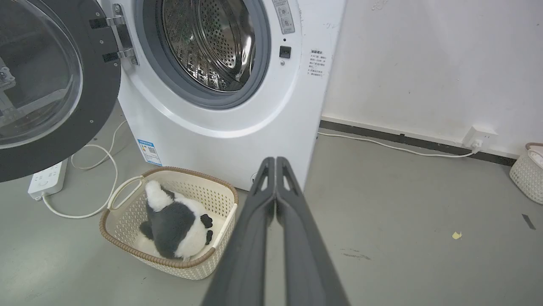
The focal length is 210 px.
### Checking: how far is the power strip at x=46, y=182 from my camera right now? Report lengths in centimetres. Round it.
70 cm

